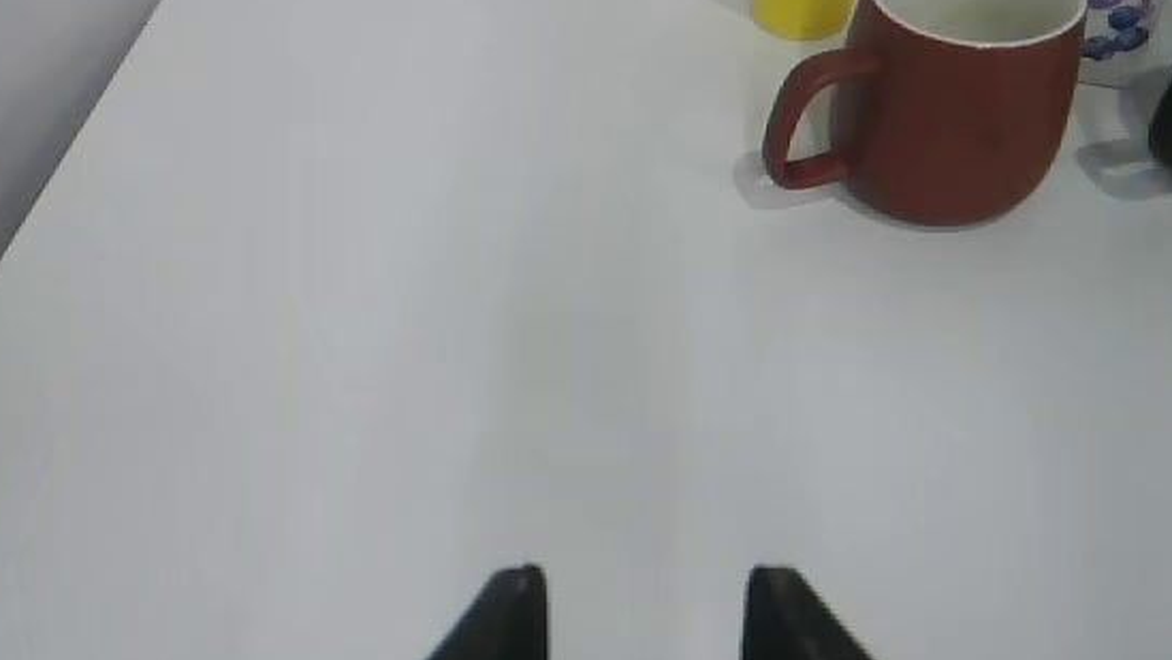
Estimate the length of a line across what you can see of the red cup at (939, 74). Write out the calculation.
Actual size ~ 8.5 cm
Endpoints: (843, 48), (1068, 110)
Size in the image = sqrt((1068 - 843)**2 + (110 - 48)**2) = 233 px
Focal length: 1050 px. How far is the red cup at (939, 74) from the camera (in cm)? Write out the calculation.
Depth = focal length * actual size / size in the image = 1050 * 8.5 / 233 = 38.3 cm
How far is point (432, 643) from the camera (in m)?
0.306
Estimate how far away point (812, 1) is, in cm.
49.6
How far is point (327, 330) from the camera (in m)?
0.391
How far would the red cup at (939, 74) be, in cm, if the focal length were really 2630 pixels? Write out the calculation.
Depth = focal length * actual size / size in the image = 2630 * 8.5 / 233 = 95.9 cm
